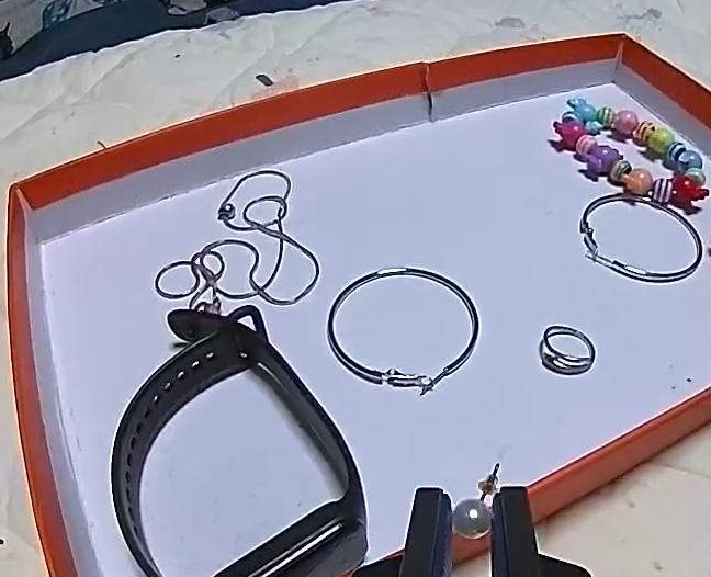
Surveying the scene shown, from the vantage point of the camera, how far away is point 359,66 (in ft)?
1.315

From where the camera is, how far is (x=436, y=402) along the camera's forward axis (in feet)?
0.750

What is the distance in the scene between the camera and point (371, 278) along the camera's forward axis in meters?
0.271

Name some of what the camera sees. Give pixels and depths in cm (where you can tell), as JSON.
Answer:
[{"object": "orange-rimmed tray", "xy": [43, 447], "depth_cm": 20.0}, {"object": "ring", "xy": [566, 350]}, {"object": "black watch band", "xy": [235, 447]}, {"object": "pearl earring", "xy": [473, 518]}, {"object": "coloured bead bracelet", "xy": [635, 150]}, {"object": "silver chain", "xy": [246, 255]}]

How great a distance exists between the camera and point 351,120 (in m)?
0.332

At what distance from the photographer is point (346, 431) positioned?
223 mm

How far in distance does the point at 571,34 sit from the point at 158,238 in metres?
0.334

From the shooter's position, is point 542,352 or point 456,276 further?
point 456,276

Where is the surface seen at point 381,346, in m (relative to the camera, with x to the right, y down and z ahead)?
(0.009, 0.021, 0.247)

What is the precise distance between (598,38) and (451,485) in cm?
28.1

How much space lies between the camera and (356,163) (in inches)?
12.82

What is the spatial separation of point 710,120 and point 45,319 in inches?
13.38

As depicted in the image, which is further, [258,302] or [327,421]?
[258,302]

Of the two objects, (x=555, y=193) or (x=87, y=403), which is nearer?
(x=87, y=403)

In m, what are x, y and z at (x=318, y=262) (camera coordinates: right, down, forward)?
(-0.015, -0.011, 0.279)

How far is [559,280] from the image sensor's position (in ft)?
0.874

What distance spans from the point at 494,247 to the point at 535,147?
0.082 meters

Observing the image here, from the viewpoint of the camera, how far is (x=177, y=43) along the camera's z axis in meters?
0.437
